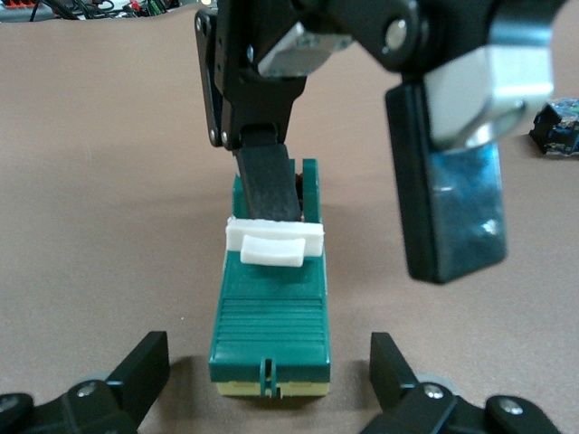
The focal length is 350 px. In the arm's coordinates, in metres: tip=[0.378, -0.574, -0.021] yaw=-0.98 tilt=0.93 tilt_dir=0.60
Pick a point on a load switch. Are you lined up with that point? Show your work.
Load switch: at (271, 308)
Going straight down, the gripper lands at: (270, 353)
Error right in the picture ≈ 0.003 m
Error up in the picture ≈ -0.002 m
Picture right, in the arm's axes = (cos(yaw), sin(yaw)) = (cos(-0.98), sin(-0.98)) = (0.557, -0.830)
Picture up, in the arm's axes = (-sin(yaw), cos(yaw)) = (0.830, 0.557)
Move = error right * picture right + error up * picture up = 0.003 * (0.557, -0.830) + (-0.002) * (0.830, 0.557) = (0.000, -0.004) m
New position = tip + move = (0.378, -0.574) + (0.000, -0.004) = (0.378, -0.578) m
Length of the move = sqrt(0.000^2 + (-0.004)^2) = 0.004 m
Lined up (within 0.02 m)? 0.004 < 0.02, so yes
